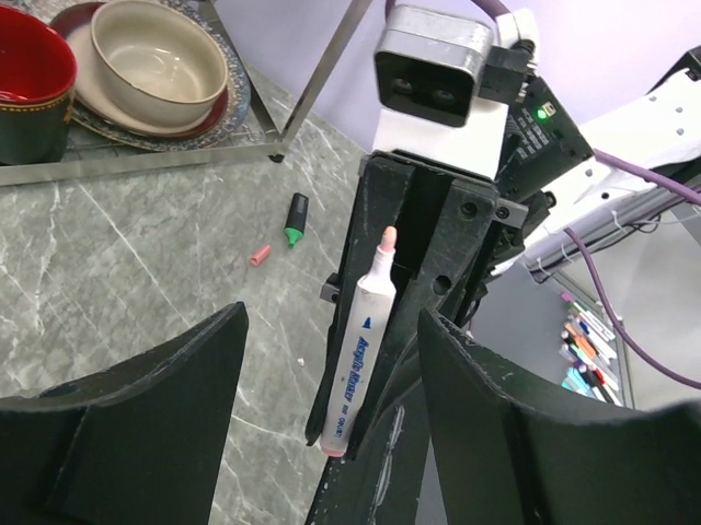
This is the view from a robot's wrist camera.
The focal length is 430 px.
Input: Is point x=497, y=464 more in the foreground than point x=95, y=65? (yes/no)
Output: yes
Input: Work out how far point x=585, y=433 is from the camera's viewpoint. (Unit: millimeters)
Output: Point x=585, y=433 sits 46 mm from the camera.
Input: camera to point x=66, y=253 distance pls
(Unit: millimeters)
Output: The distance from the camera to point x=66, y=253 is 423 mm.
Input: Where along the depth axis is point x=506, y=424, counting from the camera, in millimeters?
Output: The range from the camera to point x=506, y=424 is 67 mm.
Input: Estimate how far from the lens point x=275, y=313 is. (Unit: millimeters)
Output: Relative to the camera, point x=275, y=313 sits at a depth of 515 mm.
